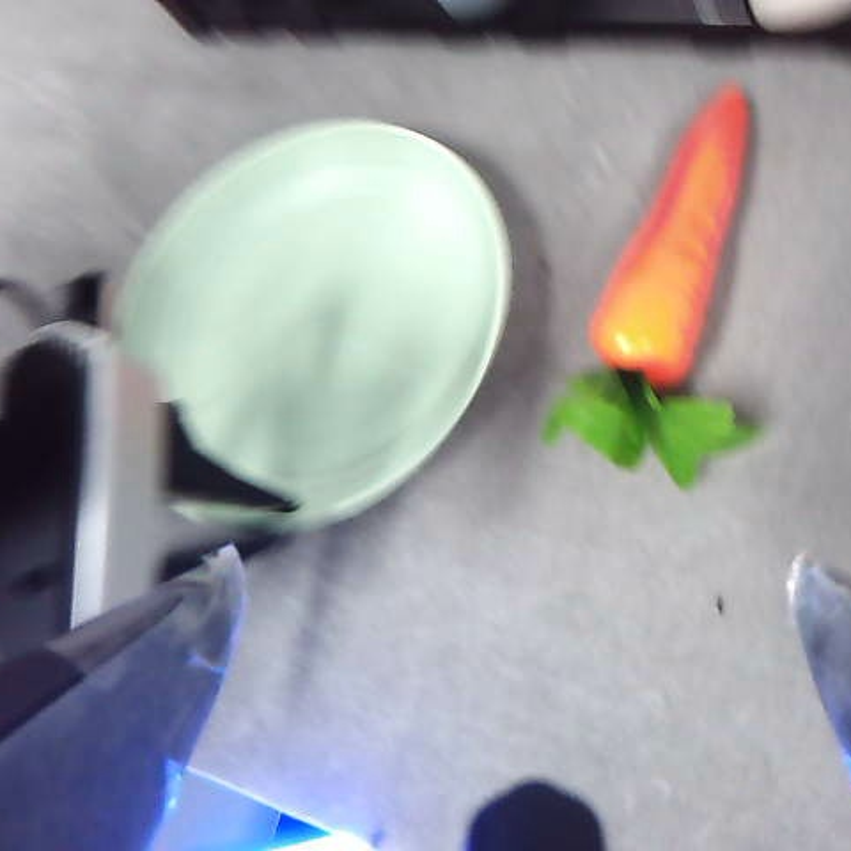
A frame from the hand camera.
Operator: Which direction, up or down in its own view, must the hand go to point right at the carrot at (678,233)?
Robot: Up.
Operator: How far does the TCP still need to travel forward to reach the level of the plate at (325,302)? Answer in millimetres.
Robot: Approximately 266 mm.
Operator: In gripper-forward terms, how far away is the carrot at (678,233) from the tips? Answer in millimetres.
Robot: Approximately 202 mm.
Operator: Whether the carrot at (678,233) is to the gripper's right.
Robot: Yes.
Operator: Relative to my gripper, is the plate at (325,302) on the left or the right?
Robot: Left.
